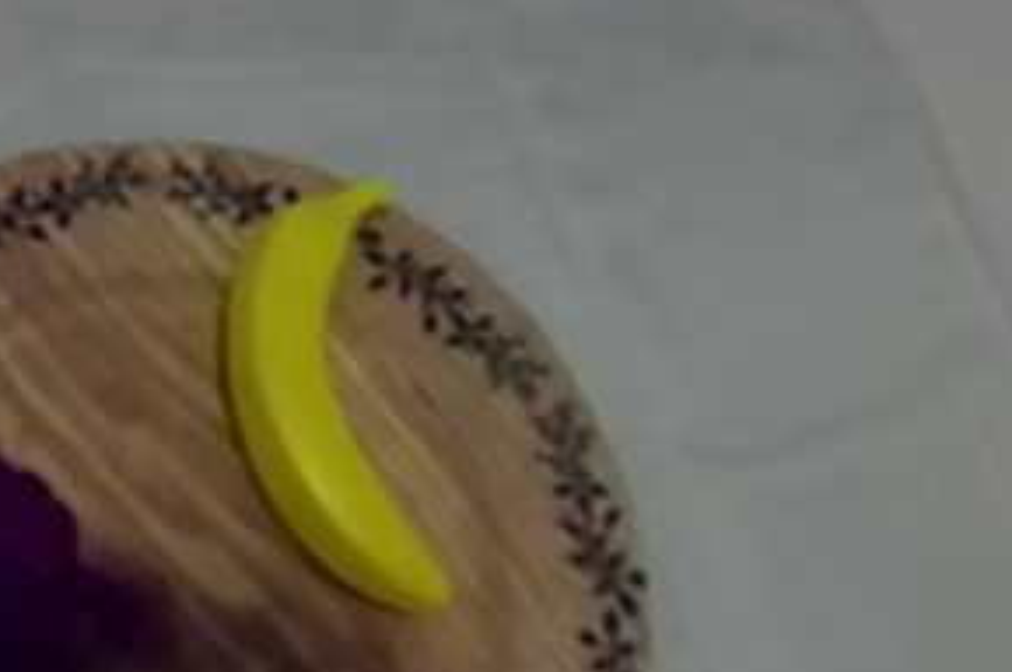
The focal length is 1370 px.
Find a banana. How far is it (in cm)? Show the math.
Pixel: (313, 400)
Endpoints: (295, 204), (352, 588)
Size in the image = sqrt((352 - 295)^2 + (588 - 204)^2) = 388 px
Actual size: about 12.5 cm
Distance = focal length * actual size / size in the image = 1370 * 12.5 / 388 = 44.1 cm
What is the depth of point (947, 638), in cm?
51.6
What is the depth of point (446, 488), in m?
0.445
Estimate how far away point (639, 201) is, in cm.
51.5
